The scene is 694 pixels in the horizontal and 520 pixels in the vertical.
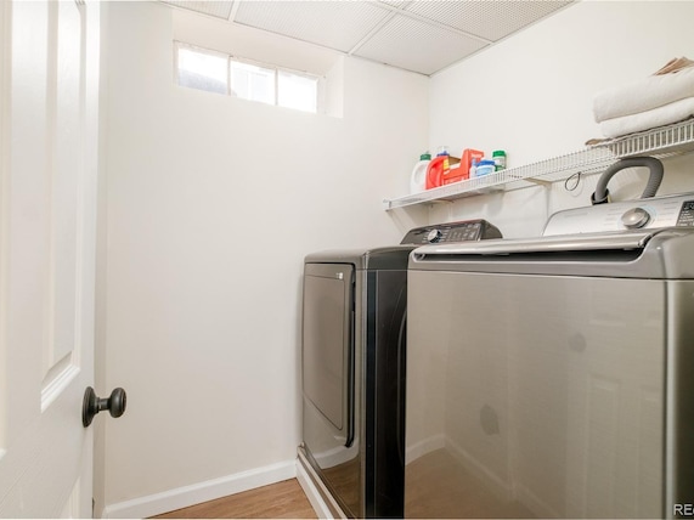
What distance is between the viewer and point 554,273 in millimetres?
717

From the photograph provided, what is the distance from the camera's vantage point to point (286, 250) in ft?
6.88

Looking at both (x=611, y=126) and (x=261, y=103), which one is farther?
(x=261, y=103)

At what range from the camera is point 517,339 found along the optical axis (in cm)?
78

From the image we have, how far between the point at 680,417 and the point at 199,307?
188 cm

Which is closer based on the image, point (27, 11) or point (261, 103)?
point (27, 11)

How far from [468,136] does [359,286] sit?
133cm

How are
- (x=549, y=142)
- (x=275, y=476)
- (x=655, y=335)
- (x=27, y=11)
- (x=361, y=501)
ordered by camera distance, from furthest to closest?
(x=275, y=476) > (x=549, y=142) > (x=361, y=501) > (x=655, y=335) > (x=27, y=11)

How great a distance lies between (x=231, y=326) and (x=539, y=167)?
1716 mm

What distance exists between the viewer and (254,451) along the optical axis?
2000 mm

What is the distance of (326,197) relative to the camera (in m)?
2.19

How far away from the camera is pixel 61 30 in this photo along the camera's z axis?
1.83 feet

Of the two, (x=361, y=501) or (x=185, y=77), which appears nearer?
(x=361, y=501)

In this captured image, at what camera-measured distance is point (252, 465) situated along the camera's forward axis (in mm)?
1993

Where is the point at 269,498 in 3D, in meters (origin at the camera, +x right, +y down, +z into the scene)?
(-0.40, 1.26, 1.88)

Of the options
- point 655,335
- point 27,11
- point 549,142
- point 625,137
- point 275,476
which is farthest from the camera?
point 275,476

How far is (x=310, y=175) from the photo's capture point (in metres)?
2.16

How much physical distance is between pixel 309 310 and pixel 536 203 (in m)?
1.31

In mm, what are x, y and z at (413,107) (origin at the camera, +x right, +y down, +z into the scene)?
(470, -1062, 2449)

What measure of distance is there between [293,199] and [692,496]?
194cm

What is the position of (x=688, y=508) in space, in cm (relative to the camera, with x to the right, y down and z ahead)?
(55, 40, 54)

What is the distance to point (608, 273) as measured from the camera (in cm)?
62

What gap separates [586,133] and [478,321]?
3.98ft
